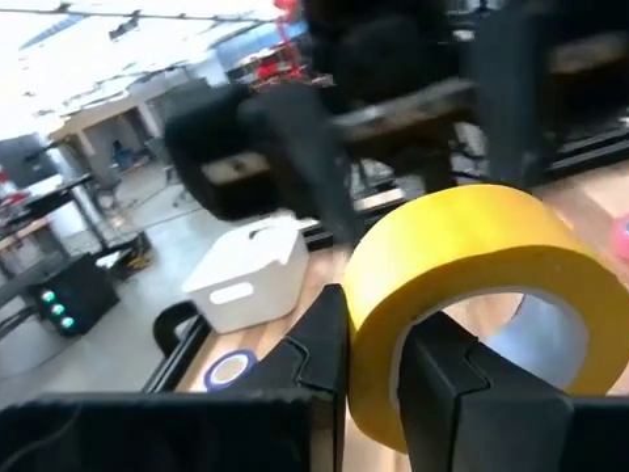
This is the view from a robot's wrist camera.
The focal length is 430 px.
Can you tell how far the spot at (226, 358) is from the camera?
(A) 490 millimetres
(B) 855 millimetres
(A) 490 millimetres
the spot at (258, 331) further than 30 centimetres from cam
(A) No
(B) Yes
(B) Yes
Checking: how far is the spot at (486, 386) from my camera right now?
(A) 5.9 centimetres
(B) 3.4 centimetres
(A) 5.9 centimetres
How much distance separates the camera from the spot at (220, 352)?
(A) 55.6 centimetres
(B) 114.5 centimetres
(A) 55.6 centimetres
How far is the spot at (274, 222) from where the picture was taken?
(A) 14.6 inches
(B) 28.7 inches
(B) 28.7 inches
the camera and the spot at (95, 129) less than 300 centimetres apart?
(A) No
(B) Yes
(A) No
